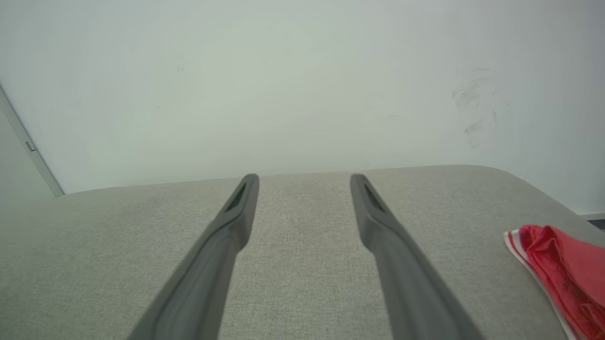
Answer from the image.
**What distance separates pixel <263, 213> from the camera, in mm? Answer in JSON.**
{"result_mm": 367}

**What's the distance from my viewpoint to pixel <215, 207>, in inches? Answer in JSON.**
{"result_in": 15.9}

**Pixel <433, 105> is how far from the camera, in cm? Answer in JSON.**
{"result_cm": 58.2}

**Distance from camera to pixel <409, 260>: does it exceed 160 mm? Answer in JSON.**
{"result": false}

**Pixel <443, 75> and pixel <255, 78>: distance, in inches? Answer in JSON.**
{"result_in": 18.3}

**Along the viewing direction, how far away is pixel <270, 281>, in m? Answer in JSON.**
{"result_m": 0.249}

